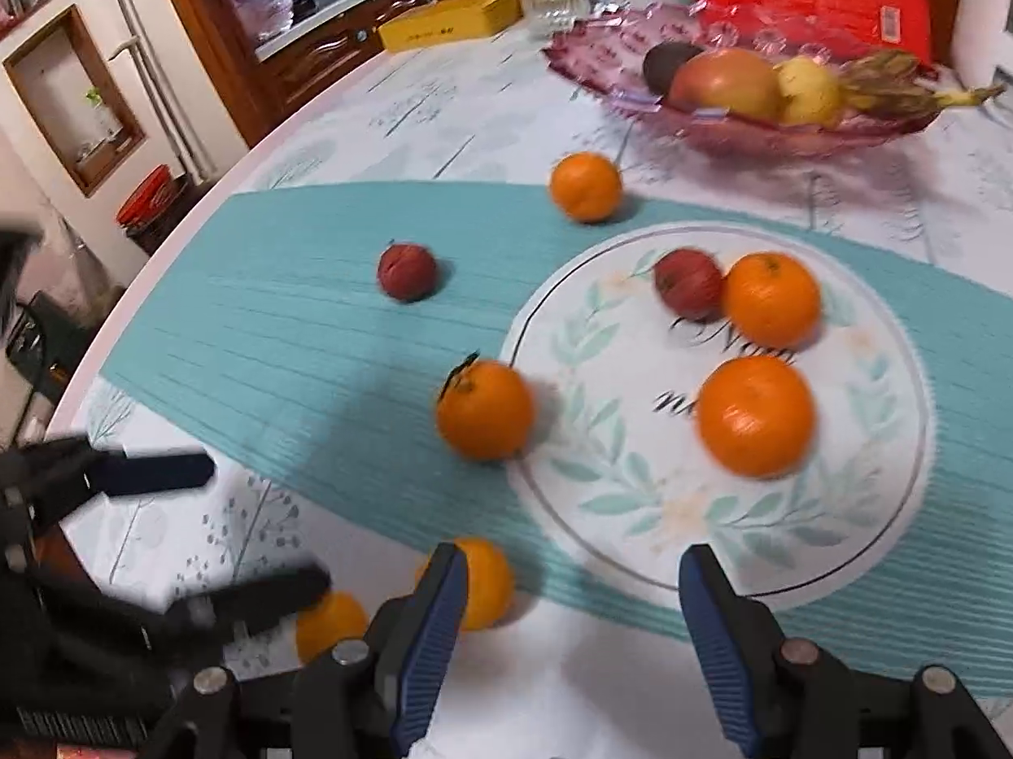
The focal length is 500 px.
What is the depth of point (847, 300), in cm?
22.2
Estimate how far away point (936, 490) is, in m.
0.170
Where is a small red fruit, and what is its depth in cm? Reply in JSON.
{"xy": [686, 277], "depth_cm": 20.5}
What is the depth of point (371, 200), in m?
0.318
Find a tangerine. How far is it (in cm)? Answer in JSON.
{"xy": [754, 410], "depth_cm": 16.4}
